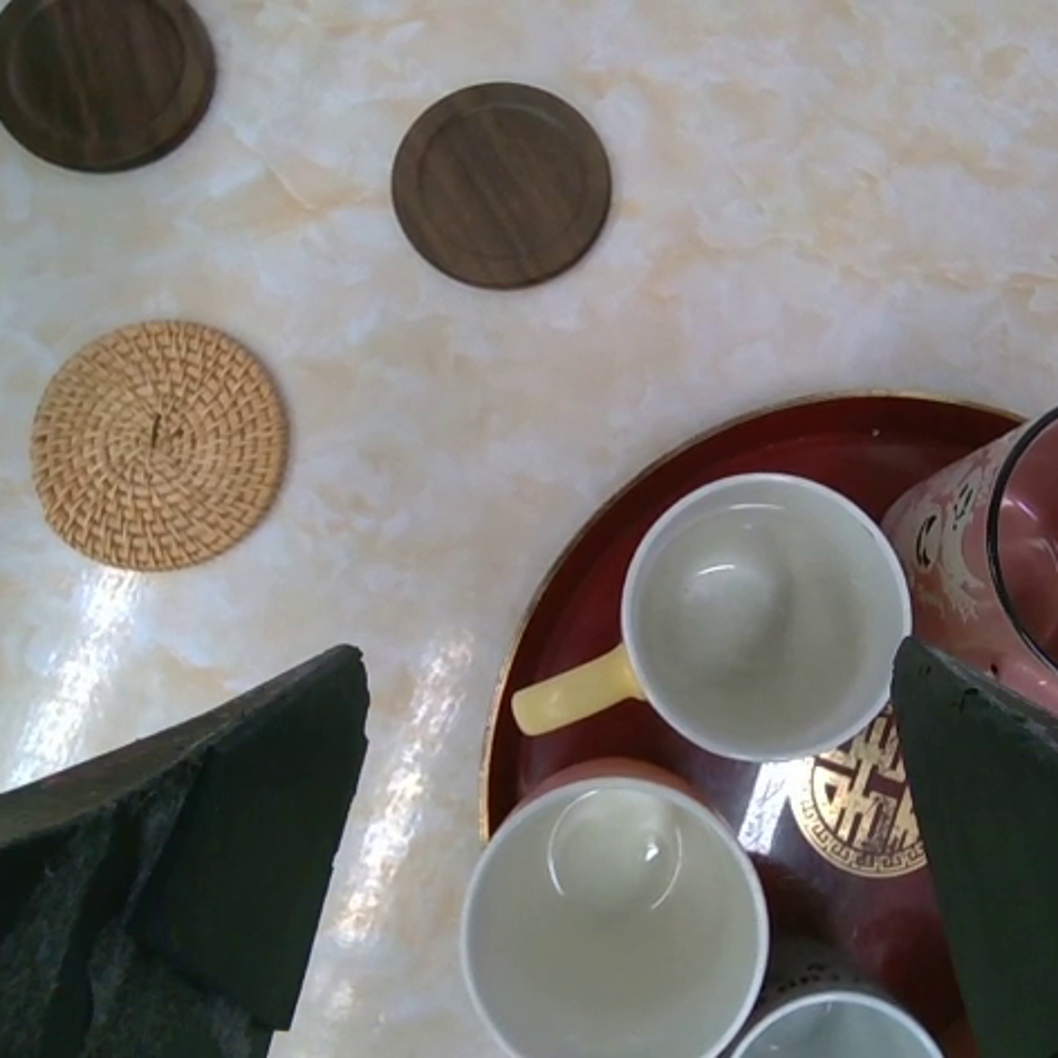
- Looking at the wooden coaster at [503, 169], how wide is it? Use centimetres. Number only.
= 8.9
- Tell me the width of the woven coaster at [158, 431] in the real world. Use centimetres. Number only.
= 9.9
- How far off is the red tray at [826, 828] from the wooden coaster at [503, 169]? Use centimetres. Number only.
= 29.5
